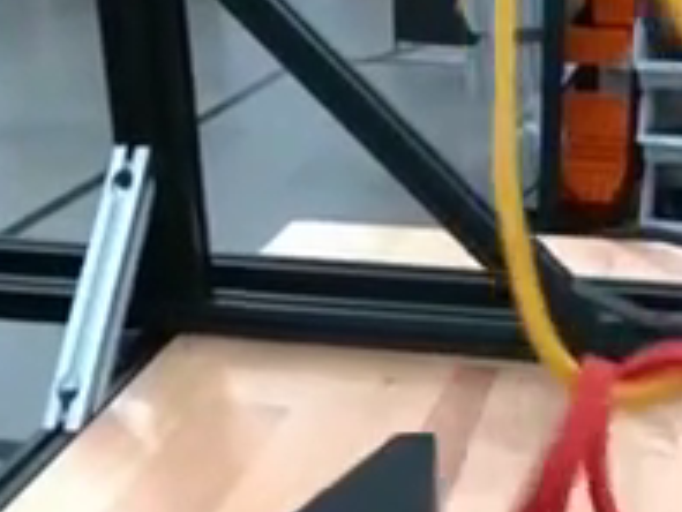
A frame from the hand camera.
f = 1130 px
larger camera distance the spot at <645, 195> or the spot at <129, 102> - The spot at <645, 195>.
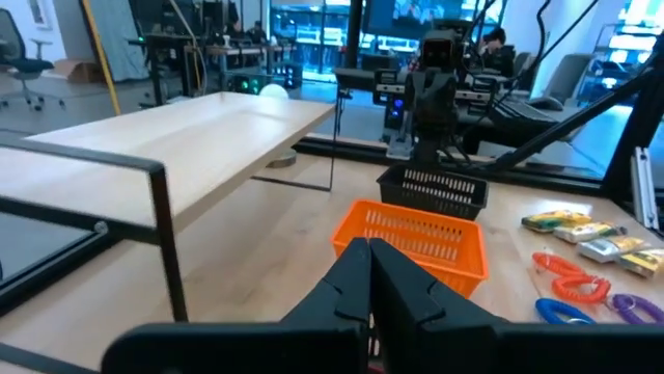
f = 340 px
larger camera distance the spot at <119, 141> or the spot at <413, 330> - The spot at <119, 141>.
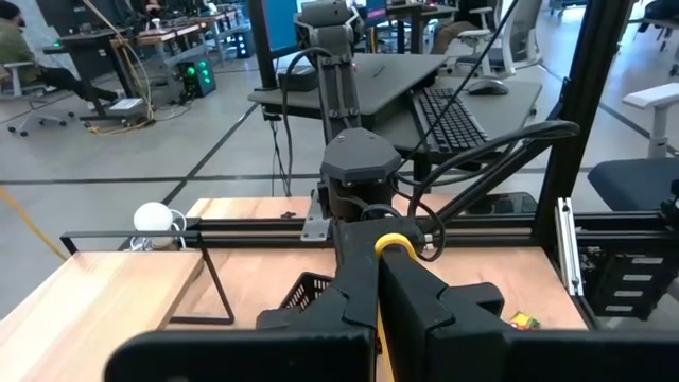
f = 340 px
larger camera distance the spot at <29, 254> or the spot at <420, 361> - The spot at <29, 254>.
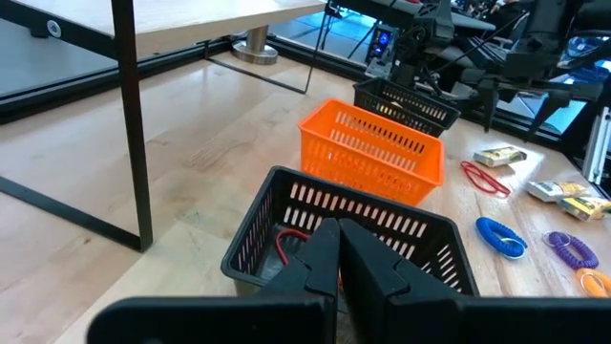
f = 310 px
larger camera distance the spot at <407, 106> or the spot at <201, 123> - The spot at <407, 106>.
